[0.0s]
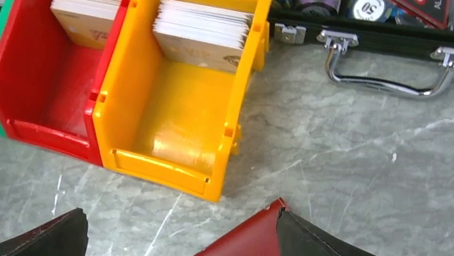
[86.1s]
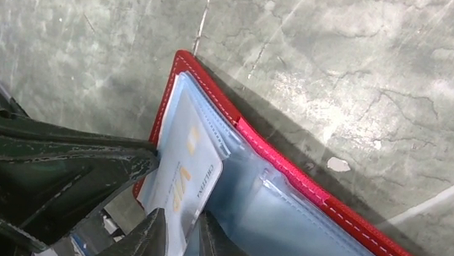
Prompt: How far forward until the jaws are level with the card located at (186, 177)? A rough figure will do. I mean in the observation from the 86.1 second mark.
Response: 2 cm

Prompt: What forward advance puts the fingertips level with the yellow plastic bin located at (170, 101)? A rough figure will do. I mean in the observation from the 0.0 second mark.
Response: 20 cm

